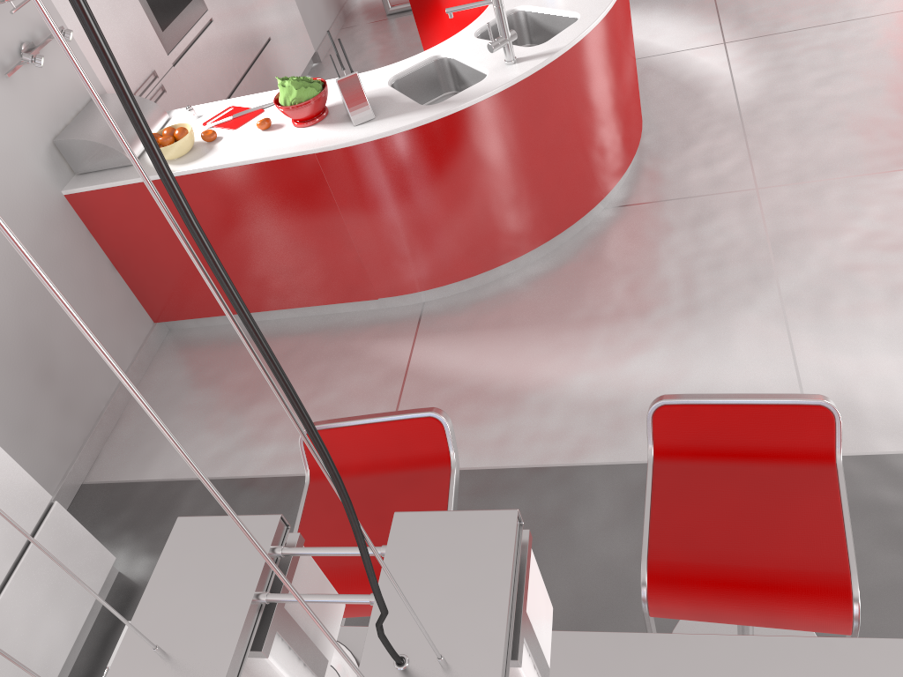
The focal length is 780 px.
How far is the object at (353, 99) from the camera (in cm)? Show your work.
Opposite edges: (345, 76), (364, 122)
Real size ≈ 19.8 cm
Size in pixels = √((364 - 345)² + (122 - 76)²) = 50 px
Distance = focal length · real size / size in pixels = 780 · 19.8 / 50 = 308.9 cm
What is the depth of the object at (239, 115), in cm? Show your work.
Opposite edges: (212, 126), (273, 104)
Real size ≈ 28.7 cm
Size in pixels = √((273 - 212)² + (126 - 104)²) = 65 px
Distance = focal length · real size / size in pixels = 780 · 28.7 / 65 = 344.4 cm
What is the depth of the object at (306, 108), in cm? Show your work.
Opposite edges: (274, 104), (327, 86)
Real size ≈ 22.9 cm
Size in pixels = √((327 - 274)² + (104 - 86)²) = 56 px
Distance = focal length · real size / size in pixels = 780 · 22.9 / 56 = 319.0 cm
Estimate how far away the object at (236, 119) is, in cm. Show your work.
Opposite edges: (213, 125), (262, 109)
Real size ≈ 22.7 cm
Size in pixels = √((262 - 213)² + (125 - 109)²) = 52 px
Distance = focal length · real size / size in pixels = 780 · 22.7 / 52 = 340.5 cm
